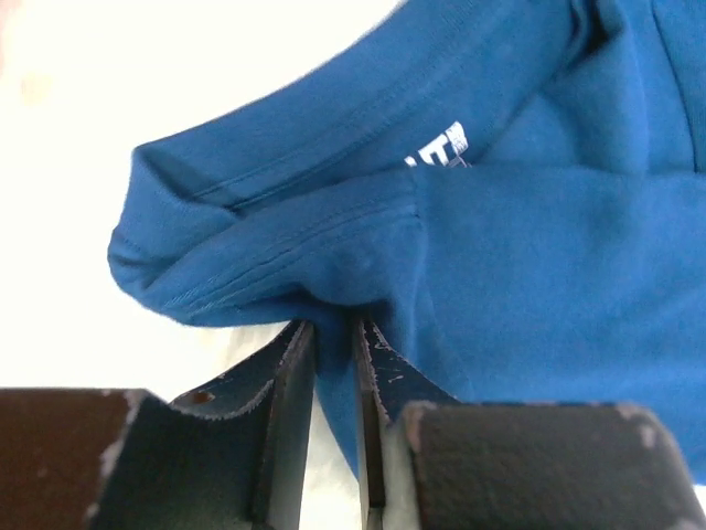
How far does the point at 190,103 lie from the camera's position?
4.82 inches

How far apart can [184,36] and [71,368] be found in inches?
4.22

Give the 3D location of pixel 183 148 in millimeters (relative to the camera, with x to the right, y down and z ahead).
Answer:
(-49, -35, 125)

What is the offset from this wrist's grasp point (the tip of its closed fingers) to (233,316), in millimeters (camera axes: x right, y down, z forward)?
(-31, -3, -15)

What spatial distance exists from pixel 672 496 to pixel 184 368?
143 millimetres

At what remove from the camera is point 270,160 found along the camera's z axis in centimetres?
13.1

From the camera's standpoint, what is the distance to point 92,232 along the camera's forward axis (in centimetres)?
12.6

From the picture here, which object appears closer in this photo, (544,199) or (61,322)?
(61,322)

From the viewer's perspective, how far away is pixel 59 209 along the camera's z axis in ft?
0.401

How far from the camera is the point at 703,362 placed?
0.187 metres

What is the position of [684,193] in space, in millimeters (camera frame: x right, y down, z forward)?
(140, -31, 179)

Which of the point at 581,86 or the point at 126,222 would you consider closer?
the point at 126,222

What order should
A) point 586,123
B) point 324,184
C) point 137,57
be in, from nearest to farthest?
point 137,57 < point 324,184 < point 586,123

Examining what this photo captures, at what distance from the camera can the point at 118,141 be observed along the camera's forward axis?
12.1 cm

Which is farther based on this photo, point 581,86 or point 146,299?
point 581,86

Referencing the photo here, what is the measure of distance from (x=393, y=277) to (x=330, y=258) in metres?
0.023

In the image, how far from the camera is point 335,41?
128 millimetres

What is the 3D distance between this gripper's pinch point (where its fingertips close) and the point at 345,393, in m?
0.028

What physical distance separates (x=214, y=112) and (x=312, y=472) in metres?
0.141

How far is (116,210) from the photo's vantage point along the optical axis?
126mm

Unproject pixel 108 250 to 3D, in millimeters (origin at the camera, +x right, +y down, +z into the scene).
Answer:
(-72, -5, 127)

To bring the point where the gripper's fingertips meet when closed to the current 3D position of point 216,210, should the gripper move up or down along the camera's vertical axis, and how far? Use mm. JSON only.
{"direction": "up", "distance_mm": 35}

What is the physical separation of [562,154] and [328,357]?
0.386 ft

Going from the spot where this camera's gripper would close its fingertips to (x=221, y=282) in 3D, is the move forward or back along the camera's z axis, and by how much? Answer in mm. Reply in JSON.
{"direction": "back", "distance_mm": 24}

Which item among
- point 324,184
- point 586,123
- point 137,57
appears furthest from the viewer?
point 586,123

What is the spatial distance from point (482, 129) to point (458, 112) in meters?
0.013

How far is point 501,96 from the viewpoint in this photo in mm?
155
